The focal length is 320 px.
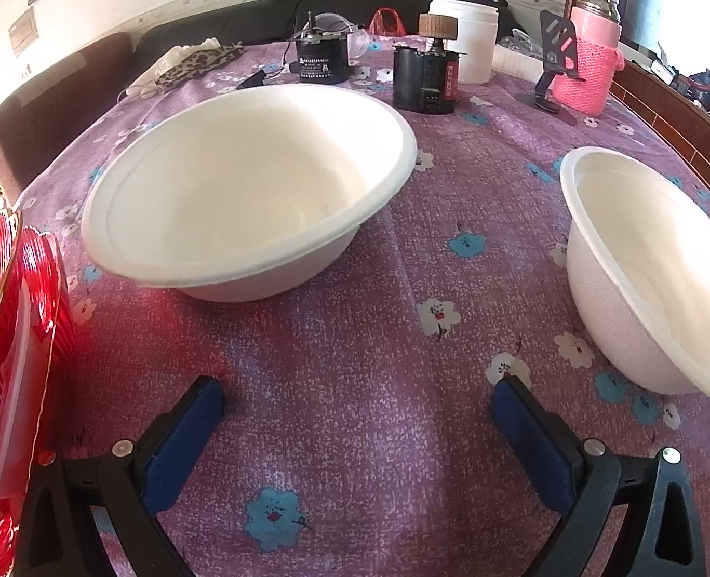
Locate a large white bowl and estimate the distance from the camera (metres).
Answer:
(250, 195), 0.173 metres

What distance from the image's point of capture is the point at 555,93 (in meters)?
0.306

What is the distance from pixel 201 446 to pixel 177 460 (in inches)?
0.62

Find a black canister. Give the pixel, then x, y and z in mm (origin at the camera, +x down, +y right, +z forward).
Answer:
(426, 78), at (-170, 58, 213)

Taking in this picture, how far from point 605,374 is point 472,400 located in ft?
0.229

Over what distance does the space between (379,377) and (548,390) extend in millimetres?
70

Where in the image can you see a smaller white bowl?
[668, 278]

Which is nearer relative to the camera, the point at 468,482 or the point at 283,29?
the point at 468,482

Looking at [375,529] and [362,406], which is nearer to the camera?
[375,529]

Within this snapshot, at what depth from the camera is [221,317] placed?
13.0 cm

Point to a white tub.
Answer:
(465, 39)

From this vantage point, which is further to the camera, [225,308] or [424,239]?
[424,239]

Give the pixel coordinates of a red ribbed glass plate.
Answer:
(3, 366)

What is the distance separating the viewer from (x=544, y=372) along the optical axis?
11.2 cm

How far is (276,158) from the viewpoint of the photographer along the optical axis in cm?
17.7

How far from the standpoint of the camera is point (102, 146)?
10.17 inches

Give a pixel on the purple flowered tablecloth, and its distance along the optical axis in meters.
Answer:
[361,350], 0.121 meters

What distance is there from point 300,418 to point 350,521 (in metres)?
0.041

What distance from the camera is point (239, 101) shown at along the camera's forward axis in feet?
0.527

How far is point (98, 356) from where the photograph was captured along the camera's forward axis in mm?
117

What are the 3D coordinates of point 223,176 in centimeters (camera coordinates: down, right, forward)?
(-6.7, -7.9, 17.2)

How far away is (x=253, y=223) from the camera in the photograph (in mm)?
163

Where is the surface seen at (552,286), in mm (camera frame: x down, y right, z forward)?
(-1, 98, 137)
